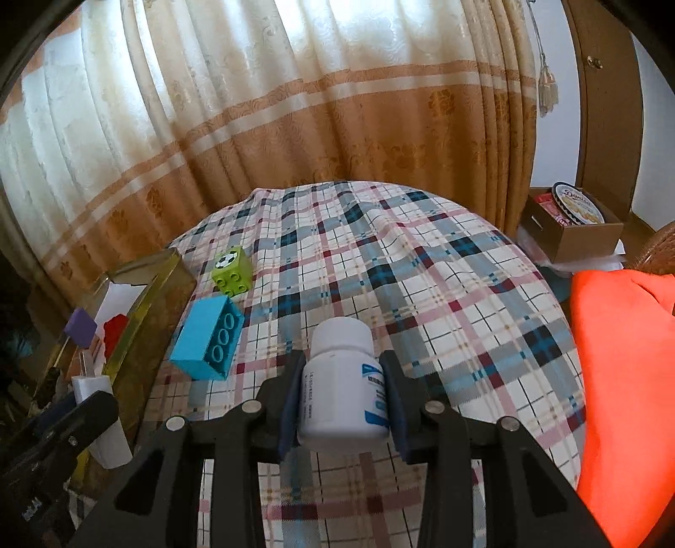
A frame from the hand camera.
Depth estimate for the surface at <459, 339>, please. 14.8 centimetres
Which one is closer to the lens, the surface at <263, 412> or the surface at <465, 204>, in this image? the surface at <263, 412>
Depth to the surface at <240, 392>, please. 16.6 centimetres
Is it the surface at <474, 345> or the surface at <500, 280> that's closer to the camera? the surface at <474, 345>
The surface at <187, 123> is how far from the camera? 41.6 centimetres
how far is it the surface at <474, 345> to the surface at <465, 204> 66.2 centimetres
